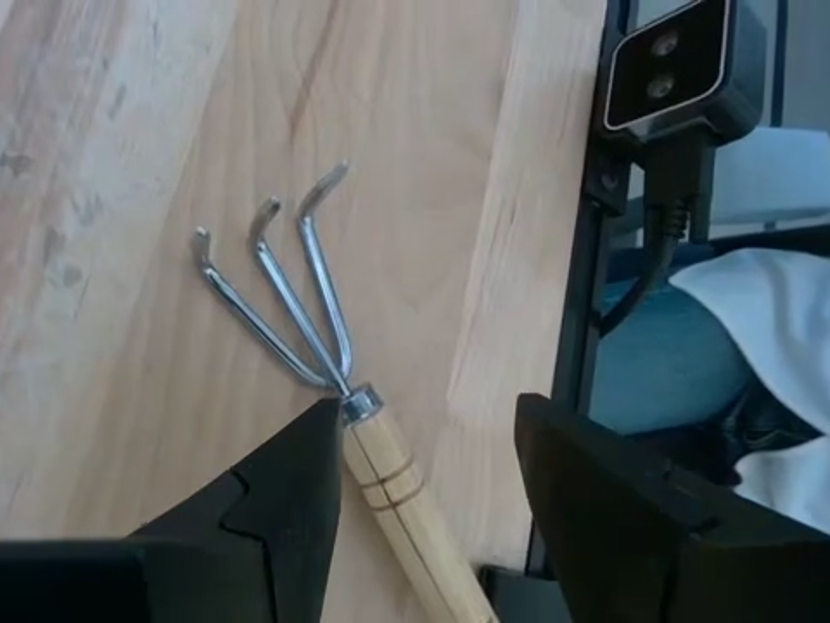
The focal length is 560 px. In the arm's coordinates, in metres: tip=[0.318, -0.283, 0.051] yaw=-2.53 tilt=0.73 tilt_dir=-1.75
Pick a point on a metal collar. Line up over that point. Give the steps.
Metal collar: pixel (360, 407)
Where the gripper would land: (307, 410)
Gap right in the image ≈ 0.009 m
Gap up in the image ≈ 0.001 m
Image right, in the arm's axes = (cos(yaw), sin(yaw)) = (cos(-2.53), sin(-2.53)) = (-0.819, -0.574)
Image up, in the arm's axes = (-sin(yaw), cos(yaw)) = (0.574, -0.819)
Move = gap right · image right + gap up · image up = 0.009 · (-0.819, -0.574) + 0.001 · (0.574, -0.819) = (-0.007, -0.006) m
Target = tip + move = (0.318, -0.283) + (-0.007, -0.006) = (0.311, -0.289) m
Length of the move = √((-0.007)² + (-0.006)²) = 0.009 m
Lined up before the move (within 0.02 m)? 0.009 < 0.02, so yes
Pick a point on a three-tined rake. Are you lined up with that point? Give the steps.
Three-tined rake: pixel (284, 295)
Where the gripper would land: (307, 410)
Gap right in the image ≈ -0.008 m
Gap up in the image ≈ 0.030 m
Image right, in the arm's axes = (cos(yaw), sin(yaw)) = (cos(-2.53), sin(-2.53)) = (-0.819, -0.574)
Image up, in the arm's axes = (-sin(yaw), cos(yaw)) = (0.574, -0.819)
Move = gap right · image right + gap up · image up = -0.008 · (-0.819, -0.574) + 0.030 · (0.574, -0.819) = (0.024, -0.020) m
Target = tip + move = (0.318, -0.283) + (0.024, -0.020) = (0.342, -0.303) m
Length of the move = √(0.024² + (-0.020)²) = 0.031 m
Lined up (within 0.02 m)? 0.031 ≥ 0.02, so no
